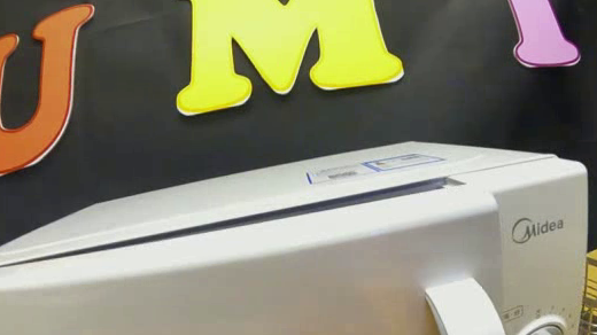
closer to camera: point (x=280, y=80) or the boxy white microwave oven at pixel (x=272, y=295)?
The boxy white microwave oven at pixel (x=272, y=295).
closer to camera: point (x=134, y=188) or point (x=330, y=308)?
Point (x=330, y=308).
closer to camera: point (x=402, y=88) or point (x=404, y=240)?
Point (x=404, y=240).
Estimate the true distance between point (x=330, y=308) and the boxy white microwave oven at pixel (x=272, y=295). I need it in cm.
2.1 cm.
What's the distance from my viewpoint to point (x=435, y=64)? I need it in cm.
55.8 cm.
Along the viewing direction, how far away is point (x=292, y=9)? I need it in cm.
55.1 cm.
what's the real distance point (x=134, y=188) to point (x=280, y=80)
I need it in cm.
28.1 cm.
